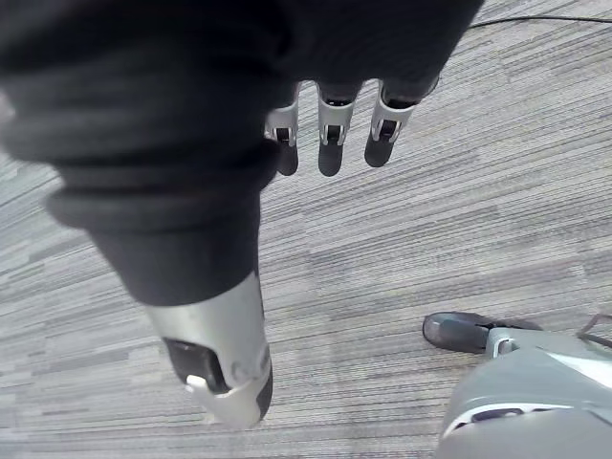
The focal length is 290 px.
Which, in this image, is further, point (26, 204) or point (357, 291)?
point (26, 204)

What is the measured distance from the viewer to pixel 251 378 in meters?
0.059

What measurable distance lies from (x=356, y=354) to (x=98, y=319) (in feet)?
2.512

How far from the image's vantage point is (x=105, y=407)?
0.794m

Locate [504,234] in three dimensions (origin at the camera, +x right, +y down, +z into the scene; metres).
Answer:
(0.374, -0.007, 0.521)

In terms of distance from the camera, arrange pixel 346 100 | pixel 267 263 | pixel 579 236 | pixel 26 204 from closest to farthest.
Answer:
pixel 346 100
pixel 579 236
pixel 267 263
pixel 26 204

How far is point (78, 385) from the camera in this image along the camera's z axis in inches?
33.55

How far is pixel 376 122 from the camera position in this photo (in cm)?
13.0

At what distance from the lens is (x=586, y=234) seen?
18.85 inches

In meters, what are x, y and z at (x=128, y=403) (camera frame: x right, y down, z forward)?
(-0.439, 0.433, 0.766)

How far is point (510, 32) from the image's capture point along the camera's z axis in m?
0.580

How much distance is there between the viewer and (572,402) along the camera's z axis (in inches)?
6.18

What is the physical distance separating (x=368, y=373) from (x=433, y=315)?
6.55 inches

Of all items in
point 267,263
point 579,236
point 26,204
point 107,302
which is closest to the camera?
point 579,236

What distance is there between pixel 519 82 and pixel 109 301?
1.137 m

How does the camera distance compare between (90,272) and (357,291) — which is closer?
(357,291)

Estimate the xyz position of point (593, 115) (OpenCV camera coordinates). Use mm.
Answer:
(528, -218, 505)

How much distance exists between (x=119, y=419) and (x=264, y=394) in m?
0.950

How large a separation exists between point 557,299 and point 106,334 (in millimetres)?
1060

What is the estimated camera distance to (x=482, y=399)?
0.603 ft

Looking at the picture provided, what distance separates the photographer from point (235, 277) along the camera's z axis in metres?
0.050

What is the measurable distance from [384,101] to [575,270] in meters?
0.576

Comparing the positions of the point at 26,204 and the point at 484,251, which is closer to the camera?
the point at 484,251
